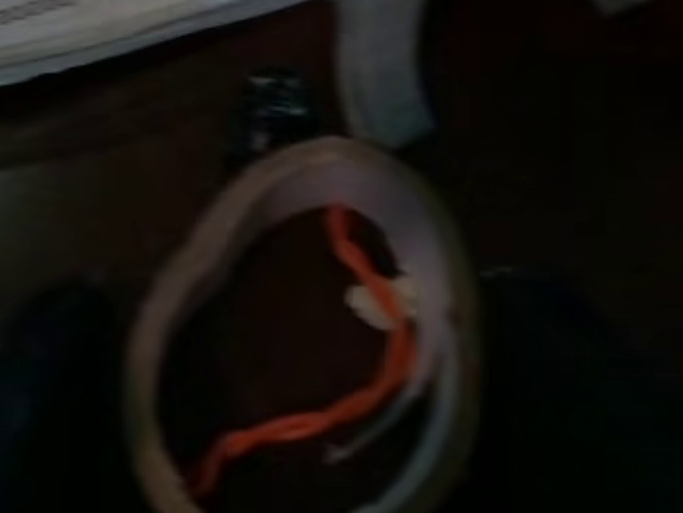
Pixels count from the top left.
Give me the range from the camera to the surface at (x=425, y=385). Use cm. Number only.
Answer: 9.7
Give me the range from the camera to the surface at (x=419, y=476). Use cm. Number only.
Answer: 9.2
Give me the range from the camera to the surface at (x=332, y=216). Use cm. Number only.
Answer: 11.3
